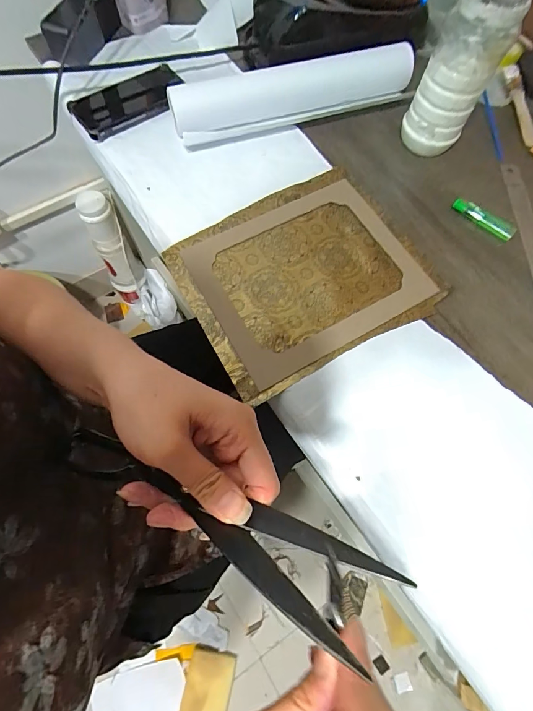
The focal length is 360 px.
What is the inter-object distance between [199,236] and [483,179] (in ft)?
1.283

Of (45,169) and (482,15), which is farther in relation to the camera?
(45,169)

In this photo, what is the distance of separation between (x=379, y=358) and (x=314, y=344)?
0.238ft

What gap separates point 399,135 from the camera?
0.521 meters

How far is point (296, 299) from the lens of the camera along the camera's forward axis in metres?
0.425

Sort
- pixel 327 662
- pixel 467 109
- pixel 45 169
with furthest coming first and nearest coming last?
1. pixel 45 169
2. pixel 467 109
3. pixel 327 662

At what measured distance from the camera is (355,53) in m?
0.488

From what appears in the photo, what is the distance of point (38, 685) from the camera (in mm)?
185

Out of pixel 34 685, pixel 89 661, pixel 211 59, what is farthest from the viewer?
pixel 211 59

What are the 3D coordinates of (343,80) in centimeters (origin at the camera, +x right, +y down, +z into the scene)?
(10.7, -38.8, 50.3)

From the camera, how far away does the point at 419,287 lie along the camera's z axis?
0.437 m

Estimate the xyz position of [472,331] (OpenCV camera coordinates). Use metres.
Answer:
(0.235, -0.029, 0.422)

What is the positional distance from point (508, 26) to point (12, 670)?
2.101 ft

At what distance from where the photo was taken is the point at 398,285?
437 mm

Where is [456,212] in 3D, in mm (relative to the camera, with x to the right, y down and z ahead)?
(246, -187, 473)

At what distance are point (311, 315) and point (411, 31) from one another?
1.712 feet

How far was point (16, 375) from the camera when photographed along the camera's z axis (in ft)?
0.825

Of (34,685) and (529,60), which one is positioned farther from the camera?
(529,60)

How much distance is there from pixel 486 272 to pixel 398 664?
95.7 centimetres

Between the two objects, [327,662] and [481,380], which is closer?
[327,662]

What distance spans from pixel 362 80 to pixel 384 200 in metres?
0.187

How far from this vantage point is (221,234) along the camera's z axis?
45.1cm

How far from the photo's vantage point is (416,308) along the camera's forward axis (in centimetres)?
42.7
